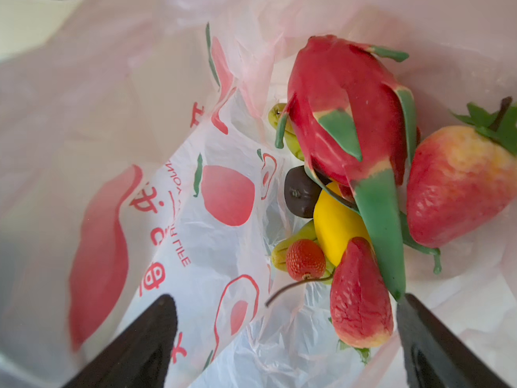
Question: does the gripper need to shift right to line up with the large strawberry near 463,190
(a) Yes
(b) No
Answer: a

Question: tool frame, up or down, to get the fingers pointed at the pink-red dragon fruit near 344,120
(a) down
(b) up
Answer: b

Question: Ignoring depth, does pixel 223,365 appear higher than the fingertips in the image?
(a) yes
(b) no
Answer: b

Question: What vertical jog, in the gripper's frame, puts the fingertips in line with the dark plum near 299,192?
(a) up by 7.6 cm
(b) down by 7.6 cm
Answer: b

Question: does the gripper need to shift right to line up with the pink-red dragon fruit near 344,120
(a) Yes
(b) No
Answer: a

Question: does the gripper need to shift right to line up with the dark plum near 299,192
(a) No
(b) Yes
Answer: b

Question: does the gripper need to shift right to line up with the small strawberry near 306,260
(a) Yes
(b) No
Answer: a

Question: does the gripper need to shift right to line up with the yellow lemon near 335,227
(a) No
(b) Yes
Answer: b

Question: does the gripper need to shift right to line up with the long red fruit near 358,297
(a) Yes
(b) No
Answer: a

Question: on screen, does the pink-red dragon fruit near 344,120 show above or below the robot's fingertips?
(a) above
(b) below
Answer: a

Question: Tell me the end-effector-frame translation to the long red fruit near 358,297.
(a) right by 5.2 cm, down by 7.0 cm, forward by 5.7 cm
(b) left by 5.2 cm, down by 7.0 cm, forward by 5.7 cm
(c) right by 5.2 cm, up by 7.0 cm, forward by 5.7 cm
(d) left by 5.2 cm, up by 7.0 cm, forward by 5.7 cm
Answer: a

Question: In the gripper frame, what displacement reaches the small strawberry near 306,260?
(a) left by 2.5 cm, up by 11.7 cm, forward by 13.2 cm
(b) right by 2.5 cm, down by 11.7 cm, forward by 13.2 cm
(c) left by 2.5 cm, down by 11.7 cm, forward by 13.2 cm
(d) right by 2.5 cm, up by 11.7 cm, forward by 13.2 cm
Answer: b

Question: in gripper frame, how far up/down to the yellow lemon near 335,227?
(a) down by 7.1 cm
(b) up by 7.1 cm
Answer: a

